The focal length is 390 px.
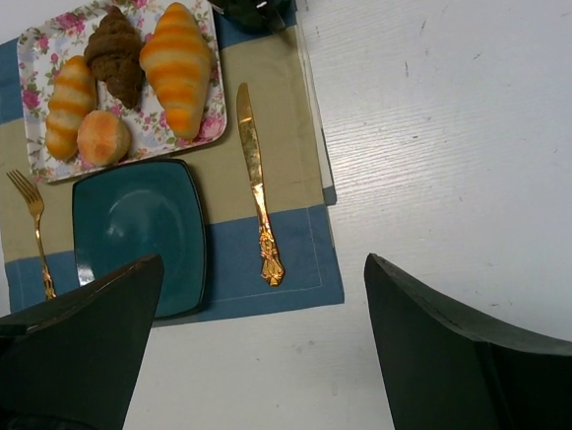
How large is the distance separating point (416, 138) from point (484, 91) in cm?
7.3

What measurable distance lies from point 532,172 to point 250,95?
0.29 metres

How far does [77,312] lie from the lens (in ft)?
0.28

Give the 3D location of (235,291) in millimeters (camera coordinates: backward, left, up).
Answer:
(-431, 56, -86)

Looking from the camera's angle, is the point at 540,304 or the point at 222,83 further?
the point at 222,83

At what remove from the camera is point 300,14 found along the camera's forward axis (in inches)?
16.48

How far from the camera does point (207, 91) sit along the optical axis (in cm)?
44.4

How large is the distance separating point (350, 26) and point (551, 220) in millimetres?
269

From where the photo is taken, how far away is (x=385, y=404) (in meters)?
0.38

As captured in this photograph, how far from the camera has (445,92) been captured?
0.37 meters

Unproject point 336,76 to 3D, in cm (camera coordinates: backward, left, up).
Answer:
(-40.5, -5.2, 14.4)

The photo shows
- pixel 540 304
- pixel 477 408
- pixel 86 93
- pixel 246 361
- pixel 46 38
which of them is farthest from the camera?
pixel 46 38

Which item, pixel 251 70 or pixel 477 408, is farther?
pixel 251 70

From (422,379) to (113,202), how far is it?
17.58 inches

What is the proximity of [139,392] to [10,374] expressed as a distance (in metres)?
0.47

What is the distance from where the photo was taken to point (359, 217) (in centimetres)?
39.4

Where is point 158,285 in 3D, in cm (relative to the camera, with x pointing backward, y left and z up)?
(-14.6, 4.9, -2.7)

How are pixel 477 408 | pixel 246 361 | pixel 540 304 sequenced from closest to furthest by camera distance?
pixel 477 408, pixel 540 304, pixel 246 361

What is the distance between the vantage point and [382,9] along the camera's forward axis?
394mm

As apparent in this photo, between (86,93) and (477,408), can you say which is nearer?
(477,408)

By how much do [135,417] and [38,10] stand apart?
0.56m

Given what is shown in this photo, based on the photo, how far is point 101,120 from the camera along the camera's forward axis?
0.45 m

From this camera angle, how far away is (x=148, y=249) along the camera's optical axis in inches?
17.93
